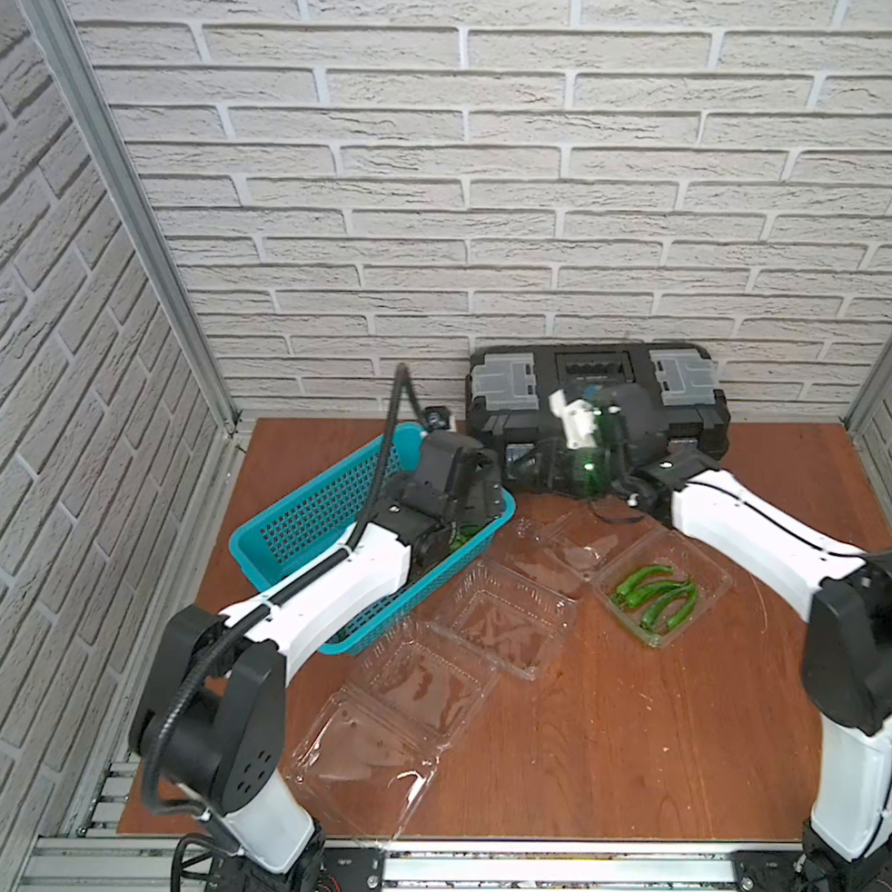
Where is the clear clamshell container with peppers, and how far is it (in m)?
(384, 731), 0.834 m
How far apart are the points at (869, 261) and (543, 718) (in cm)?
85.1
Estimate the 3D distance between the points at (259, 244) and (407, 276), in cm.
22.7
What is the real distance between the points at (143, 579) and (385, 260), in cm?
61.5
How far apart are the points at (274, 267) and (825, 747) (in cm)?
98.5
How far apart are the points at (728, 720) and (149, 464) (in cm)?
92.7
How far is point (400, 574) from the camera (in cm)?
61.8
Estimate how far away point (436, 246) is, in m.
1.01
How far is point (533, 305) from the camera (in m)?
1.09
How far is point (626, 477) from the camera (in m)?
0.71
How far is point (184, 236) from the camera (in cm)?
99.0
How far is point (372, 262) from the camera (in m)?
1.03
